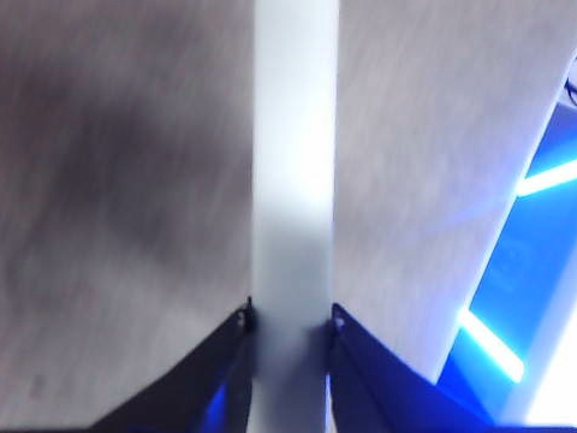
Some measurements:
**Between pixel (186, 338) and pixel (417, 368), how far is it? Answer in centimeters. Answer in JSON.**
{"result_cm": 10}

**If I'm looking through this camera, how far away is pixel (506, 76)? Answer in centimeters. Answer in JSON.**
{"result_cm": 23}

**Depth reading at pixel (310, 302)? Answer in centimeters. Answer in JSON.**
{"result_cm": 12}

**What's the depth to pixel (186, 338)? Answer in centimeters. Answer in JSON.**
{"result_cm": 23}

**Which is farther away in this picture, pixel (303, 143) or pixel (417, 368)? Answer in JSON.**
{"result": "pixel (417, 368)"}

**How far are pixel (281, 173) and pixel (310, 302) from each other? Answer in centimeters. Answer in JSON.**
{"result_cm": 3}

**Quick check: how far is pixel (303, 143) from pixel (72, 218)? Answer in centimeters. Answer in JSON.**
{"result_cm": 15}

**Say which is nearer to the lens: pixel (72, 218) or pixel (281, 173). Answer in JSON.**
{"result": "pixel (281, 173)"}

